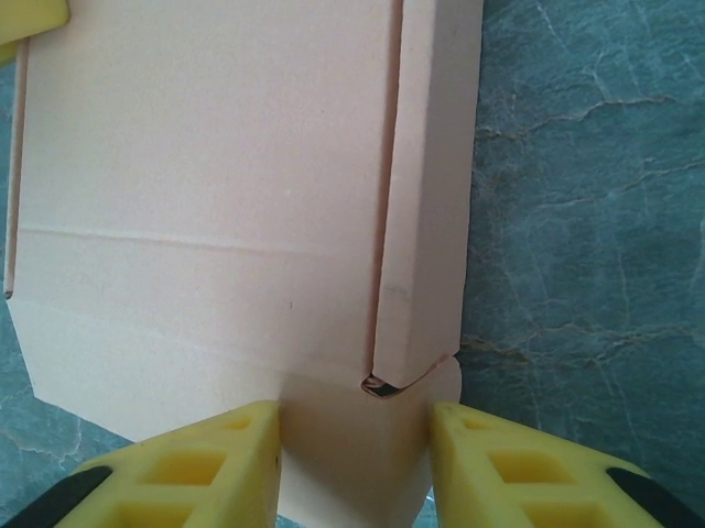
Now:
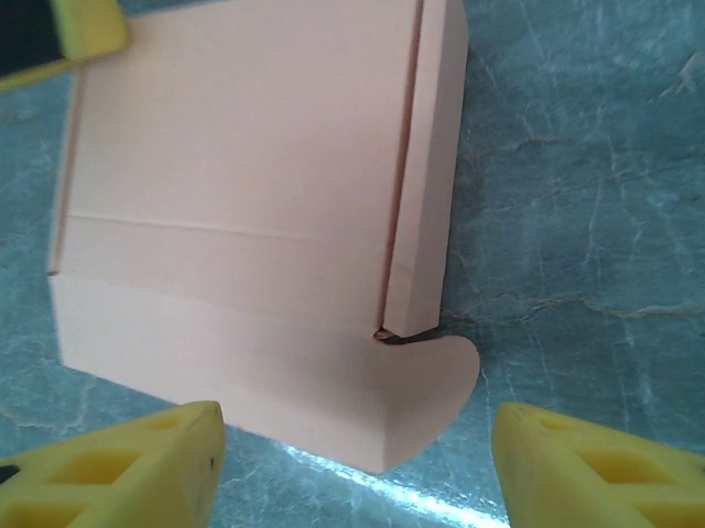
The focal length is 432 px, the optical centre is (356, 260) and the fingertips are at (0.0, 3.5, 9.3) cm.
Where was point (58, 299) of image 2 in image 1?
[16, 326]
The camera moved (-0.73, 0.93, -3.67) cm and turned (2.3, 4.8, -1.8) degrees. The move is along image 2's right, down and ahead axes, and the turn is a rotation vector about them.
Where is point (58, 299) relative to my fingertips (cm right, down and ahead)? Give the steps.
In image 1: (16, 326)
Lens distortion: small
Without the rotation = (16, 326) rotated by (-2.3, -4.8, 1.8) degrees = (-52, 337)
Disparity in x = -52 - 58 = -110 px
Pixels from centre = -52 - 356 = -408 px
Depth = (focal length * move right - pixels from centre * move ahead) / disparity = (432 * (-0.73) - (-408) * (-3.67)) / (-110) = (-315.36 - 1497.36) / (-110) = -1812.72 / (-110) = 16.5 cm
Right of the camera = (x - centre x) * depth / focal length = (58 - 356) * 16.5 / 432 = -11.4 cm
Down from the camera = (y - centre y) * depth / focal length = (299 - 260) * 16.5 / 432 = 1.5 cm
From the fingertips = (right, down, depth) - fingertips = (-11.4, 1.5, 16.5) - (0.0, 3.5, 9.3) = (-11.4, -2.0, 7.2) cm
Between the fingers? no
